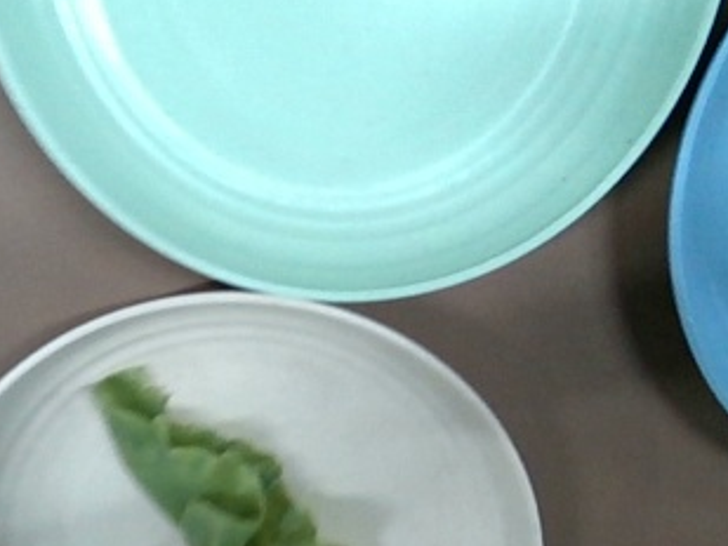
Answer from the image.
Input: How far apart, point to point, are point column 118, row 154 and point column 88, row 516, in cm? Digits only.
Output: 12.0
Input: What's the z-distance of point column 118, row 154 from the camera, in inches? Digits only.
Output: 10.1
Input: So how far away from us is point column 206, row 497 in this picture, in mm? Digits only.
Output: 279
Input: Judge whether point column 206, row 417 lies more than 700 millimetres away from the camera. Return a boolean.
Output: false
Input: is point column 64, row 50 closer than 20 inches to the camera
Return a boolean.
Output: true
